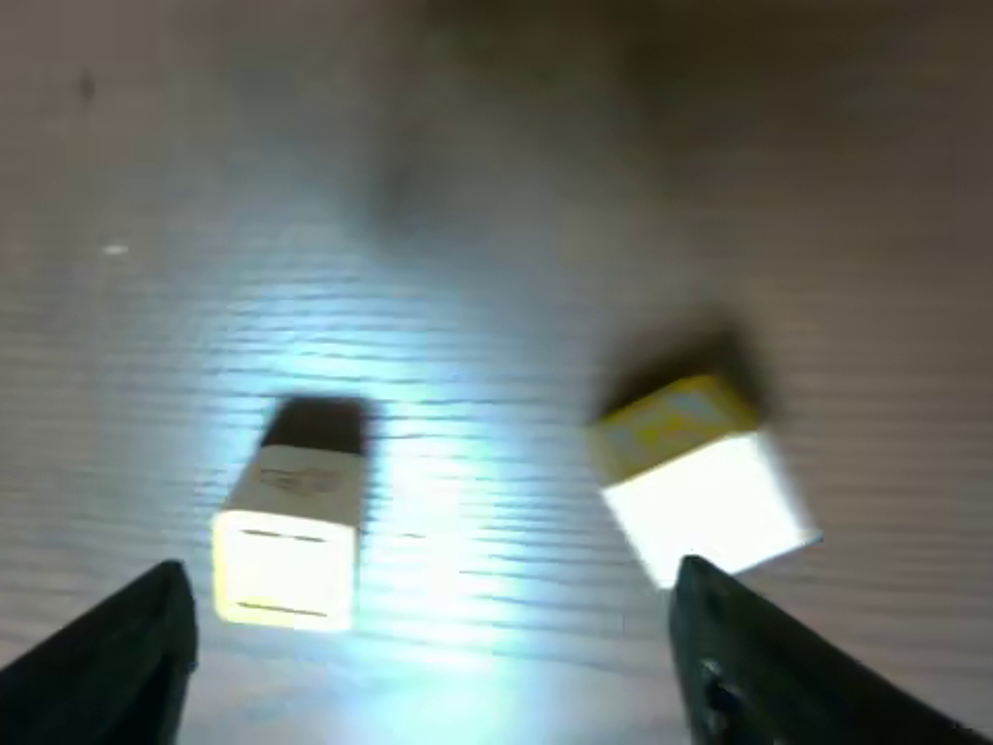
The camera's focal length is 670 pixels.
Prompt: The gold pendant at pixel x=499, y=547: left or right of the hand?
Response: Not in view.

